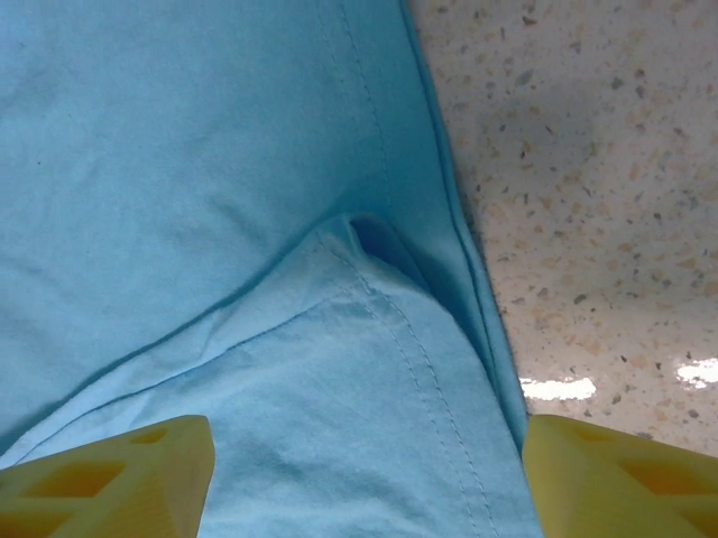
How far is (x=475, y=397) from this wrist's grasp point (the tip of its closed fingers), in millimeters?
53

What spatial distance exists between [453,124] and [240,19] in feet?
0.232

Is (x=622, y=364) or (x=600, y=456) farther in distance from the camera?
(x=622, y=364)

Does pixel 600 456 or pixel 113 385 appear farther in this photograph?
pixel 113 385

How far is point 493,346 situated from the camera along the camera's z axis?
0.128m

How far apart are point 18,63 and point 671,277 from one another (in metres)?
0.224

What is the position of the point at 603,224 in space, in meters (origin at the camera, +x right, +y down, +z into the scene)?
(0.061, -0.012, 0.110)

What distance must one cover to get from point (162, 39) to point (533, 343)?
0.147 meters

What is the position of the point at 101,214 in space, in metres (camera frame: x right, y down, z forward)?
(-0.099, -0.022, 0.166)

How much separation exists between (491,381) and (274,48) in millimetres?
117

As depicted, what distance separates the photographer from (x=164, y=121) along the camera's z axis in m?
0.146

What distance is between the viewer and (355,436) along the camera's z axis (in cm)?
15.4

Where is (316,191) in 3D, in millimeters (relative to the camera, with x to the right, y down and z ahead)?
(-13, -25, 134)

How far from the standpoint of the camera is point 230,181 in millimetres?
143

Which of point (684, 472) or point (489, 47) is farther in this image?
point (489, 47)

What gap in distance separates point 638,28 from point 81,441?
0.264 m

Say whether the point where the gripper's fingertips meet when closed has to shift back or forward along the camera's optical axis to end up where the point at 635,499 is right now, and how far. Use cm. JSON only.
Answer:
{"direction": "back", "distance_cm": 3.4}

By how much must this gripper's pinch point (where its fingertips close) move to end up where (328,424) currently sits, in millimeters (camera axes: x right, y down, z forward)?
(-13, 19, 63)

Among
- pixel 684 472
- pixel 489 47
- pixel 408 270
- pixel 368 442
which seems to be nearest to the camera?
pixel 684 472

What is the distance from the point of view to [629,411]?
4.72 inches

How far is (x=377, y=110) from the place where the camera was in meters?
0.122

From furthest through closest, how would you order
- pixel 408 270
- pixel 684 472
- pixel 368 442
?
1. pixel 368 442
2. pixel 408 270
3. pixel 684 472

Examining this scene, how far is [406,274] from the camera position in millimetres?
130

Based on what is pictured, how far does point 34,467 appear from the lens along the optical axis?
68mm

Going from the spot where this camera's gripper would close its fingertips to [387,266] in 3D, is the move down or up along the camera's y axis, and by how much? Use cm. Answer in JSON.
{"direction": "up", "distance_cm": 3.7}

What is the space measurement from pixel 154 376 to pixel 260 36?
13.5cm

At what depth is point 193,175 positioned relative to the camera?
148 mm
